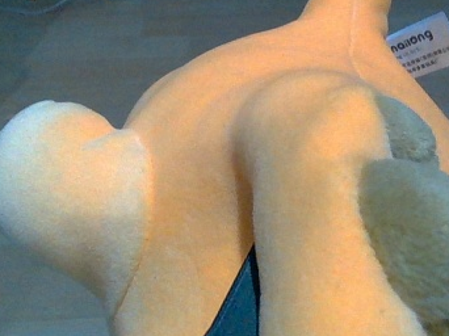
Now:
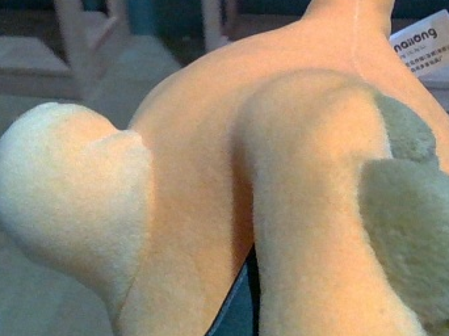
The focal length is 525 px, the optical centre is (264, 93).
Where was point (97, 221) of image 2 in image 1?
[98, 225]
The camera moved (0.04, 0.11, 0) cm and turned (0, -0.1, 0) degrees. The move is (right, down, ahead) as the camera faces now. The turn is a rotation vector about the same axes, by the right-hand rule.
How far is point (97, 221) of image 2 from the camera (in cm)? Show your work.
Match in image 1: (98, 225)
Lens distortion: small
With the camera's turn undone = (98, 225) rotated by (0, 0.1, 0) degrees = (99, 225)
Parallax in y = 225 - 221 = 4 px, too small to triangulate
Estimated depth ~ 13.3 cm
